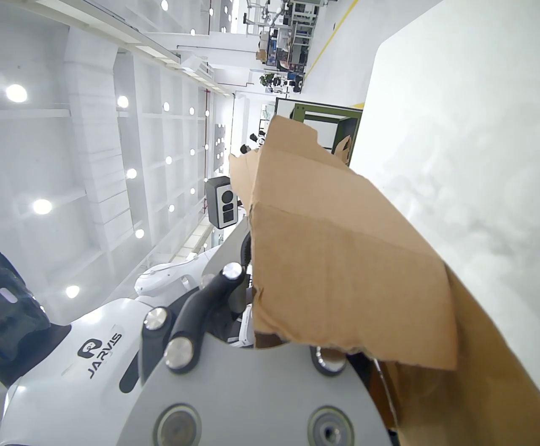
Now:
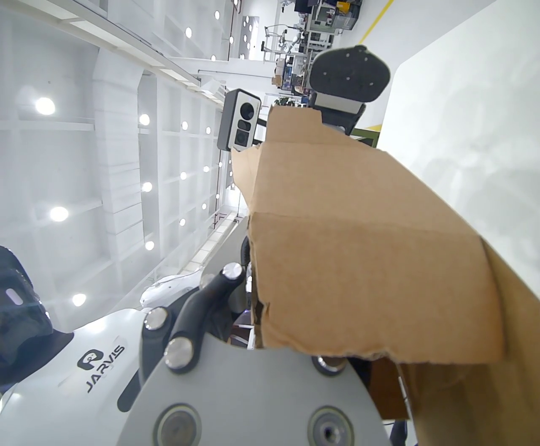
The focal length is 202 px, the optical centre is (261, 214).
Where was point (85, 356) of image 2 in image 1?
[84, 345]
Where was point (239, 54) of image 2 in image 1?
[220, 27]
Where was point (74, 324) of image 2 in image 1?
[70, 316]
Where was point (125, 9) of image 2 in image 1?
out of view
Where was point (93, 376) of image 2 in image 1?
[94, 363]
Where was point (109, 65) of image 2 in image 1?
[81, 45]
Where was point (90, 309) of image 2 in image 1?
[84, 300]
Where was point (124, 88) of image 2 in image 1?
[99, 68]
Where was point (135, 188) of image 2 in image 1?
[119, 175]
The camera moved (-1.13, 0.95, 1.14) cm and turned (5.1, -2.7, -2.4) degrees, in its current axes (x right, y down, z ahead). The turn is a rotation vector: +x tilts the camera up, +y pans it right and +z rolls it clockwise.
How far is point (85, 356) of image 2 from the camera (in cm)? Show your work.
In image 1: (84, 345)
Lens distortion: too large to triangulate
Depth by eye ≈ 28.2 cm
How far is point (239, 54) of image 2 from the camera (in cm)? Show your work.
In image 1: (220, 27)
Lens distortion: too large to triangulate
Depth by eye ≈ 613.5 cm
